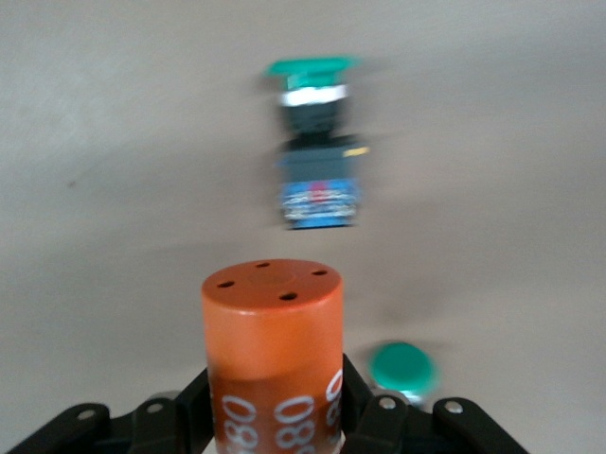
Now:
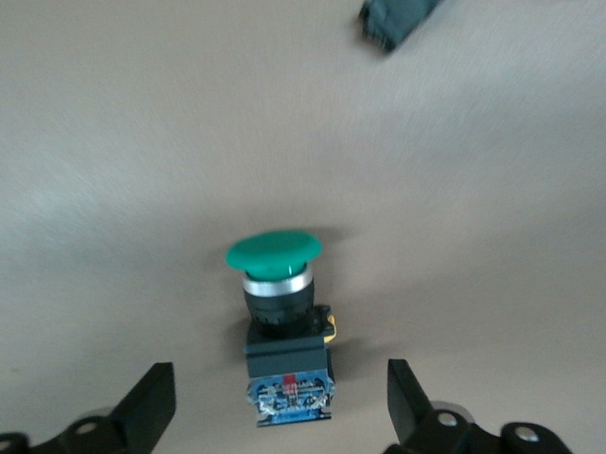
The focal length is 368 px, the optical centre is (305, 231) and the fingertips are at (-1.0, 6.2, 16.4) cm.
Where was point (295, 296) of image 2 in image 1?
[330, 106]
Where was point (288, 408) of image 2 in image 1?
[316, 213]
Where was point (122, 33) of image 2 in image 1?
out of view
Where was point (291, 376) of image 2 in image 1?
[321, 183]
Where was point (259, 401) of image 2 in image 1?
[290, 206]
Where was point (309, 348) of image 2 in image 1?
[340, 158]
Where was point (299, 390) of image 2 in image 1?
[327, 197]
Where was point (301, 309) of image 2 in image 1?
[335, 120]
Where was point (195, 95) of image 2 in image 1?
out of view
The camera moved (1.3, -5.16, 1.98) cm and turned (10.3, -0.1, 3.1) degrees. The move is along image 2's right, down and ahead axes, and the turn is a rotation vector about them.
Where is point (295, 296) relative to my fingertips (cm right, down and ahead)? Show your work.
In image 1: (330, 106)
Lens distortion: small
With the camera's turn undone = (330, 106) rotated by (-10.3, 0.1, -3.1) degrees = (325, 175)
Parallax in y = 175 - 296 = -121 px
Pixels from centre = 175 - 231 = -56 px
Depth = (focal length * move down - pixels from centre * move ahead) / parallax = (368 * (-5.16) - (-56) * 1.98) / (-121) = (-1898.88 - (-110.88)) / (-121) = -1788 / (-121) = 14.8 cm
Right of the camera = (x - centre x) * depth / focal length = (295 - 305) * 14.8 / 368 = -0.4 cm
Down from the camera = (y - centre y) * depth / focal length = (296 - 231) * 14.8 / 368 = 2.6 cm
Offset = (right, down, depth) - fingertips = (-0.4, 2.6, 14.8) - (-1.0, 6.2, 16.4) = (0.6, -3.6, -1.6) cm
Between the fingers? no
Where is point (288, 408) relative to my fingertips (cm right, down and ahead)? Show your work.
In image 1: (316, 213)
Lens distortion: small
With the camera's turn undone = (316, 213) rotated by (-10.3, 0.1, -3.1) degrees = (318, 279)
Parallax in y = 279 - 408 = -129 px
Pixels from centre = 279 - 231 = 48 px
Depth = (focal length * move down - pixels from centre * move ahead) / parallax = (368 * (-5.16) - 48 * 1.98) / (-129) = (-1898.88 - 95.04) / (-129) = -1993.92 / (-129) = 15.5 cm
Right of the camera = (x - centre x) * depth / focal length = (288 - 305) * 15.5 / 368 = -0.7 cm
Down from the camera = (y - centre y) * depth / focal length = (408 - 231) * 15.5 / 368 = 7.5 cm
Offset = (right, down, depth) - fingertips = (-0.7, 7.5, 15.5) - (-1.0, 6.2, 16.4) = (0.3, 1.3, -0.9) cm
Between the fingers? maybe
